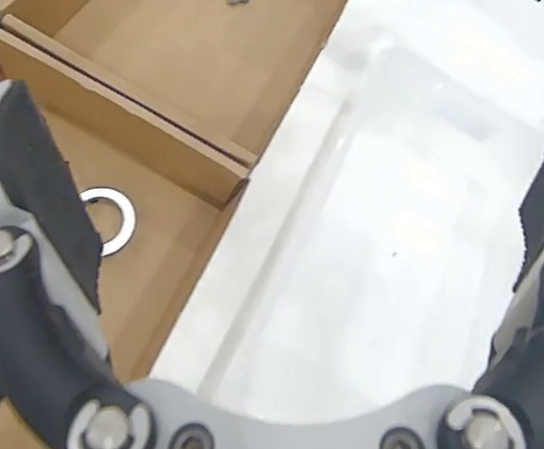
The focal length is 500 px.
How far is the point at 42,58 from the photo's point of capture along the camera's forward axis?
335mm

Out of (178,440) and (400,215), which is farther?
(400,215)

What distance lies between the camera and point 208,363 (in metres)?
0.384

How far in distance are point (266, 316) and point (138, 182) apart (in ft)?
0.467

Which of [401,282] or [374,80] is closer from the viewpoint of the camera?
[401,282]

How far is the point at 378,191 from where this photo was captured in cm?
45.9

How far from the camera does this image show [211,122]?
1.402ft

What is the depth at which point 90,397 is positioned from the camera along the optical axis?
6.8 cm

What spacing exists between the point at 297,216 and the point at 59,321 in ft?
1.173

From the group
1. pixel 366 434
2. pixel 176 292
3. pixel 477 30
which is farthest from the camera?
pixel 477 30

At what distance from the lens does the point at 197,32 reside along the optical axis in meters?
0.446

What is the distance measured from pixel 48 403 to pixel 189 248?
12.94 inches

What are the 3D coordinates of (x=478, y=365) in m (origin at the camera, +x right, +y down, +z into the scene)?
(0.172, 0.116, 0.441)

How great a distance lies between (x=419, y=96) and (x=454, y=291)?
194 millimetres

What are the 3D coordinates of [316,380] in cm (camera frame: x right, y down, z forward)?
(3.3, 11.3, 40.1)

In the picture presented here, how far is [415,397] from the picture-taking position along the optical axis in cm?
7.0

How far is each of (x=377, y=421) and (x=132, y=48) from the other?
0.422m

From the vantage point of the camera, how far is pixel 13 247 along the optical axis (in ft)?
0.264

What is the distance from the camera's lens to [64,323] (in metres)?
0.079

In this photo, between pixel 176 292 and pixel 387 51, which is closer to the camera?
pixel 176 292

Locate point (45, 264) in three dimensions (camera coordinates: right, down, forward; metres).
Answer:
(-0.035, 0.006, 0.082)

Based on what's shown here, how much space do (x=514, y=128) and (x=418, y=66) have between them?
0.455 ft

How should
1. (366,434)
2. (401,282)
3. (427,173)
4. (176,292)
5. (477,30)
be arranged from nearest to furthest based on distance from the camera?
1. (366,434)
2. (176,292)
3. (401,282)
4. (427,173)
5. (477,30)
